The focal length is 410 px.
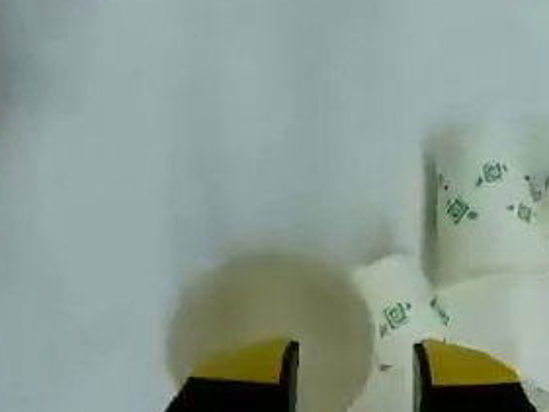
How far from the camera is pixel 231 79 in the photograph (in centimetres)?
25.6

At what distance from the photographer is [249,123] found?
252mm

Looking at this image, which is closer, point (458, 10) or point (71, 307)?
point (71, 307)

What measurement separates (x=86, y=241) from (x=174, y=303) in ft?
0.219

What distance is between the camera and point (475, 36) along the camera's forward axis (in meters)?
0.269

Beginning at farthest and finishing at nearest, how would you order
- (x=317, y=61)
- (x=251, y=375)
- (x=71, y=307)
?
(x=317, y=61)
(x=71, y=307)
(x=251, y=375)

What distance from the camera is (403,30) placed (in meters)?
0.267

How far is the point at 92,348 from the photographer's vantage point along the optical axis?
0.753ft

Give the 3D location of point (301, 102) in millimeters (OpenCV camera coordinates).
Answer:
(17, -66, 256)

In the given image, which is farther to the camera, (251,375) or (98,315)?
(98,315)

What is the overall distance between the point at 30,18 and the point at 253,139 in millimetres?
209

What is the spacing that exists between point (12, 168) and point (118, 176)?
0.084 m

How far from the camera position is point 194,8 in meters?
0.263

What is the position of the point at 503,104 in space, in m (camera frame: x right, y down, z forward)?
(0.167, -0.072, 0.262)

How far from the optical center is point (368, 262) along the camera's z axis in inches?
9.56

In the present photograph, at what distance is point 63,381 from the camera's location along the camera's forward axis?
0.738 feet

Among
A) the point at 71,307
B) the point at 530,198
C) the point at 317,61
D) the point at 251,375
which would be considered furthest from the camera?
the point at 317,61

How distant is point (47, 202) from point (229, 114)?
135 mm

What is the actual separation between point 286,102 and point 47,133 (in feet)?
0.540

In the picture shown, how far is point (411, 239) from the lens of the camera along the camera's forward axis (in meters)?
0.246

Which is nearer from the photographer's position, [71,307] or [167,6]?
[71,307]

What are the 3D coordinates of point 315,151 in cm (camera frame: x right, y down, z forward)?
(2.5, -3.4, 25.1)
